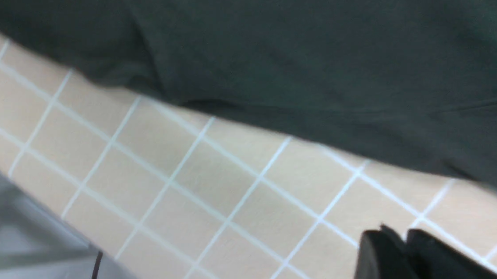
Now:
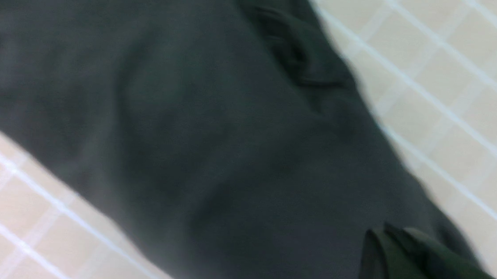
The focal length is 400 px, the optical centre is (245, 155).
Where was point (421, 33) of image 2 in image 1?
out of view
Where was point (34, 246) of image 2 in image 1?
out of view
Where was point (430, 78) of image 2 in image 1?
out of view
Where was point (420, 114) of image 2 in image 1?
out of view
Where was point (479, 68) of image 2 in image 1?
out of view
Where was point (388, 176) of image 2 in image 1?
out of view
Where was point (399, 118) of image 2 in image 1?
out of view
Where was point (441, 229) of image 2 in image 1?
out of view
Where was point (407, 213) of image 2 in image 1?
out of view
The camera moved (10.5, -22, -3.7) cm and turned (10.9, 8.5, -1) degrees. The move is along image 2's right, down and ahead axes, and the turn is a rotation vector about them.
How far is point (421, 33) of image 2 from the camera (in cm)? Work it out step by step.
Same point in image 1: out of view, so can't triangulate
Depth by eye ≈ 30.1 cm
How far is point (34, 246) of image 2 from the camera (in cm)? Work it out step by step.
Same point in image 1: out of view, so can't triangulate
Depth by eye ≈ 29.3 cm
